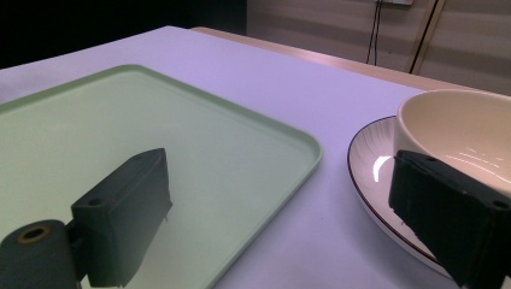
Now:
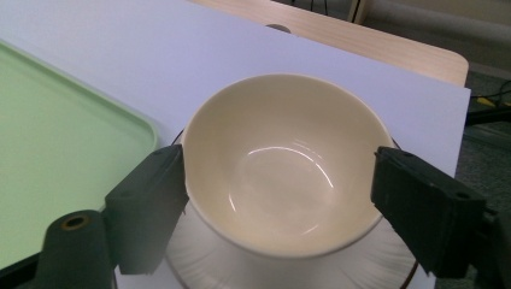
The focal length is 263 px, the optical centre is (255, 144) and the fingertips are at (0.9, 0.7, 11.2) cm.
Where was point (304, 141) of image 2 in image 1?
[479, 152]
